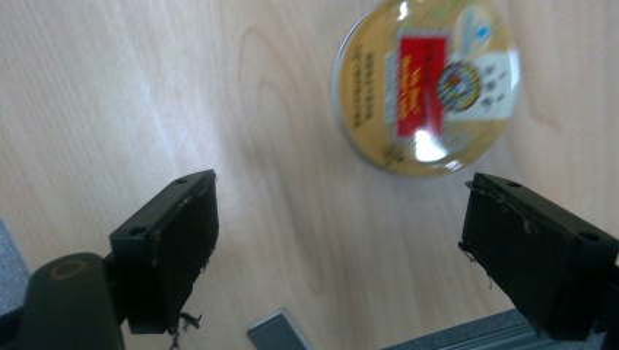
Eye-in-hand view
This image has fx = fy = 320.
From this vantage point, how far off is the tin at pixel column 427, row 88 (centimetres)? Roughly is fine.
Answer:
12 centimetres
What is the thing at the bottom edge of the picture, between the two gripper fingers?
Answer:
A dark grey object with a light edge, partly cut off
Give me the range from the camera to the surface at column 435, row 96. Answer in centimetres. Roughly is fine.
Answer:
12 centimetres
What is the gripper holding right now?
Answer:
Nothing
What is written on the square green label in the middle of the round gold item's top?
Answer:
The label in the middle of the round gold item's top is red, not green, with yellow characters on it.
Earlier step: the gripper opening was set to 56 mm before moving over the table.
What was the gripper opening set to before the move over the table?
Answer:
The gripper opening was set to 56 mm.
